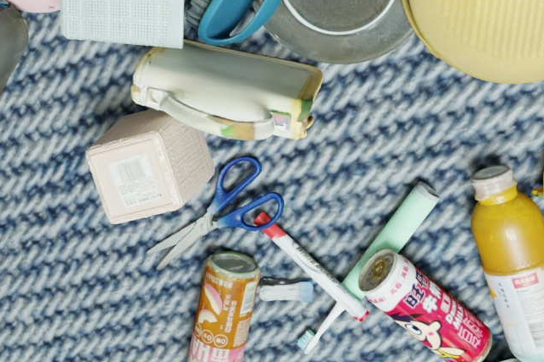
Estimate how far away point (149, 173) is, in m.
0.717
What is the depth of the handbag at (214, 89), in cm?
69.8
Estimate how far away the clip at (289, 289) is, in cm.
81.0
